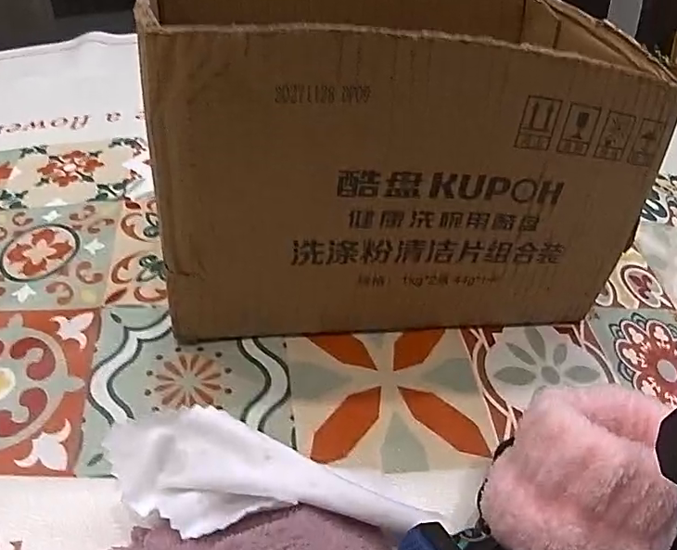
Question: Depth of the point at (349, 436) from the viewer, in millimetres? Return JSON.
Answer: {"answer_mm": 240}

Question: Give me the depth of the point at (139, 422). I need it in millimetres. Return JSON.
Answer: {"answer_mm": 185}

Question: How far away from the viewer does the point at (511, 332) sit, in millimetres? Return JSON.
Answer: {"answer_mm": 306}

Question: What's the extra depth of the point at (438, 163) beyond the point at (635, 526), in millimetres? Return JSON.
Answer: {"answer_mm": 66}

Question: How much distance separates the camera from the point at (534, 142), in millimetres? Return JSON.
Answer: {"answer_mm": 222}

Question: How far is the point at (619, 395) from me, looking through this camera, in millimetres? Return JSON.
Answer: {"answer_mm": 194}

